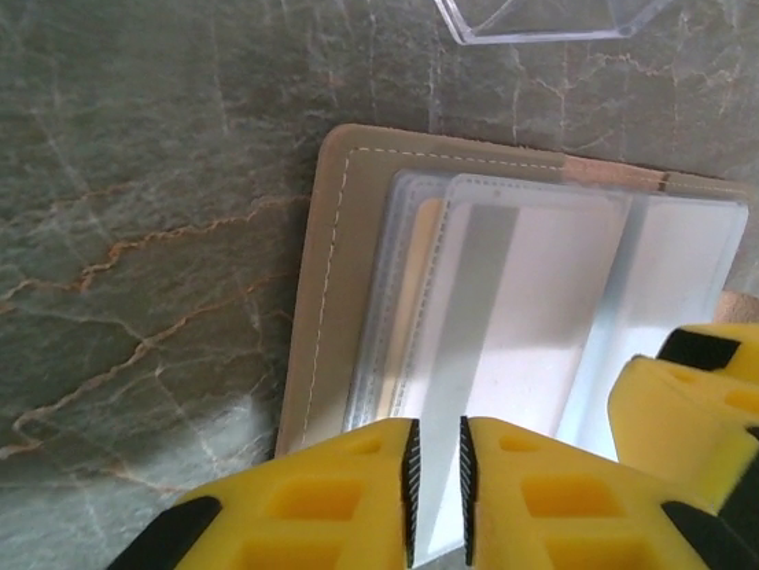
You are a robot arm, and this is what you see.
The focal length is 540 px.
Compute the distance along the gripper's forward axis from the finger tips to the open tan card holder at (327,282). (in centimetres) 1.2
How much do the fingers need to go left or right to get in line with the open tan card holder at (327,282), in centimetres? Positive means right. -2.0
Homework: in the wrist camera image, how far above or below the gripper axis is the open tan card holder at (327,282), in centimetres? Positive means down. -2.5
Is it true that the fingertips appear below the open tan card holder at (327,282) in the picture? yes
